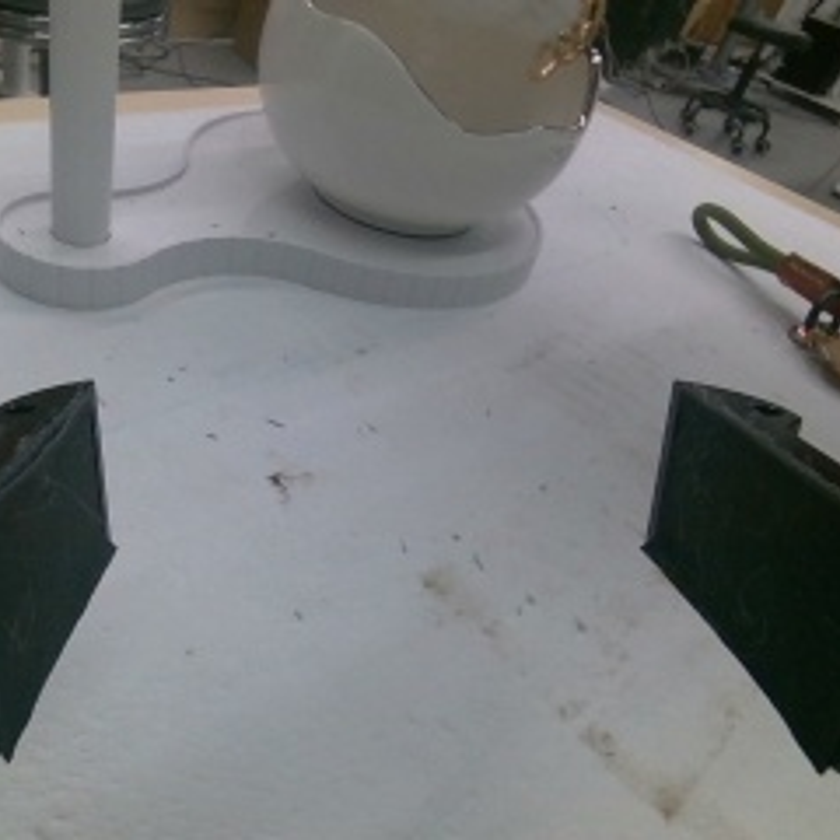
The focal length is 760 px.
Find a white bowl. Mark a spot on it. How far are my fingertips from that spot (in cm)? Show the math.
Where the fingertips would meet: at (376, 470), depth ≈ 11.4 cm
White bowl: at (421, 173), depth ≈ 27.8 cm
Forward = object depth − fingertip depth = 27.8 − 11.4 = 16.4 cm
Right of the fingertips ≈ 3.0 cm
Down from the fingertips ≈ -9.8 cm
Total distance = √(forward² + right² + down²) = √(16.4² + 3.0² + (-9.8)²) = 19.3 cm
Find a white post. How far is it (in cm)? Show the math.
Location: (71, 141)
Opposite edges: (50, 124), (113, 124)
Span in pixels = 113 − 50 = 63 px
Real span ≈ 2.0 cm
Distance = focal length × real span ÷ span in pixels = 760 × 2.0 ÷ 63 = 24.1 cm
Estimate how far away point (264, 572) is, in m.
0.191
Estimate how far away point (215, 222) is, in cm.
29.6
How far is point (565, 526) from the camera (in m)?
0.227
